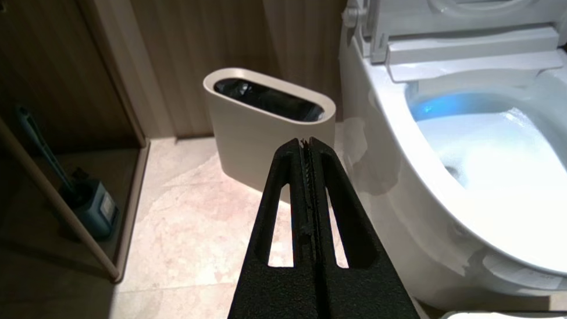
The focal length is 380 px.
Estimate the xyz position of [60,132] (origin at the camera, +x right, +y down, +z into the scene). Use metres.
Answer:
(-0.708, -0.086, 1.172)

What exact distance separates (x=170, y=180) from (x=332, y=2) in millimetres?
663

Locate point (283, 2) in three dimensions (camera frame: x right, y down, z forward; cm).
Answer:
(-0.1, -37.6, 92.1)

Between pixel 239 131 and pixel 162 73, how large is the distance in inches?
12.14

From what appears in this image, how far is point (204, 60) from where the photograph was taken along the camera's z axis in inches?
40.22

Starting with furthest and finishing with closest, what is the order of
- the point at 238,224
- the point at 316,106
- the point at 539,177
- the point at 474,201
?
the point at 238,224
the point at 316,106
the point at 539,177
the point at 474,201

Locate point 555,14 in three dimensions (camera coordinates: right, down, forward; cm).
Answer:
(49.1, -26.0, 70.3)

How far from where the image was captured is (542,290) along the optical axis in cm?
52.7

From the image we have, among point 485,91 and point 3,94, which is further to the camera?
point 3,94

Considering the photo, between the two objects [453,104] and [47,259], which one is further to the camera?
[47,259]

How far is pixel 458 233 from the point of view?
0.520 m

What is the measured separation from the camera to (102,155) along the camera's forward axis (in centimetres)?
119.5

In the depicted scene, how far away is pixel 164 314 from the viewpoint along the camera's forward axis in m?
0.847

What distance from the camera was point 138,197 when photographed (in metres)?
1.078

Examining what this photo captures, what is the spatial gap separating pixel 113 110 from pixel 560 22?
3.612ft

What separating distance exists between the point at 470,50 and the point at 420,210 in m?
0.330

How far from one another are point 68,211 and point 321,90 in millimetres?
744

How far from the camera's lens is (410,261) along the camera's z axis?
73.8 centimetres

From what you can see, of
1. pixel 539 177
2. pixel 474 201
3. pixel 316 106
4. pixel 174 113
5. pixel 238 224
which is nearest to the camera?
pixel 474 201

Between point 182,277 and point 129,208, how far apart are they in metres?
0.270

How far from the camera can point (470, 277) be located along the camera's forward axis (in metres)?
0.597

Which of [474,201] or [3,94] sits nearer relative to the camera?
[474,201]

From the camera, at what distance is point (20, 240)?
1.002 meters
